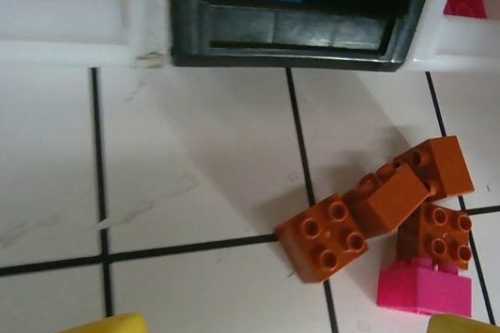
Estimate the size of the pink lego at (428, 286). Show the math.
Physical span ~ 4.3 cm
Edge pixels: (379, 282), (471, 290)
Span in the image = sqrt((471 - 379)**2 + (290 - 282)**2) = 92 px
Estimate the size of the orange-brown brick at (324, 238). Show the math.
Physical span ~ 3.5 cm
Edge pixels: (290, 259), (354, 222)
Span in the image = sqrt((354 - 290)**2 + (259 - 222)**2) = 74 px
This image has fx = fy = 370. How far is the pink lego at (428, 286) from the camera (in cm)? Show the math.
Depth = focal length * physical span / span in the image = 370 * 4.3 / 92 = 17.3 cm
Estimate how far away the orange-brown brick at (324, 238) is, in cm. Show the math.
Depth = focal length * physical span / span in the image = 370 * 3.5 / 74 = 17.5 cm
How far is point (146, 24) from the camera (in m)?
0.144
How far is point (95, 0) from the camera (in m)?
0.136
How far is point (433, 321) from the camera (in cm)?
9.0
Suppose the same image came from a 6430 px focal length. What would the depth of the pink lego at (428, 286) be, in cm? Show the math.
Depth = focal length * physical span / span in the image = 6430 * 4.3 / 92 = 300.5 cm
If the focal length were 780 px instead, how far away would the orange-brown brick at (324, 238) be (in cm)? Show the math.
Depth = focal length * physical span / span in the image = 780 * 3.5 / 74 = 36.9 cm
